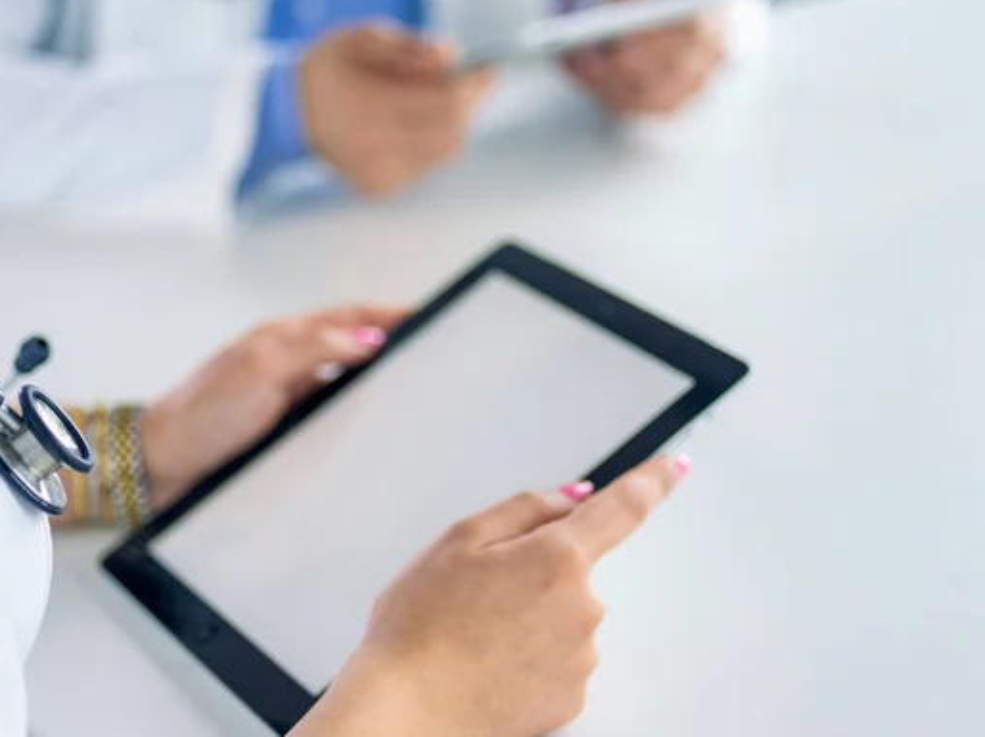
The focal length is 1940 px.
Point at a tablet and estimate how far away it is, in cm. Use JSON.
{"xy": [411, 469], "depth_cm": 76.4}
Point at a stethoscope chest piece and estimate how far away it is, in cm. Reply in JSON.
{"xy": [35, 448], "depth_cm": 63.8}
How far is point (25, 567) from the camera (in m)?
0.63
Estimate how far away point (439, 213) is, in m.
0.96
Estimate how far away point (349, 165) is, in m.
0.97
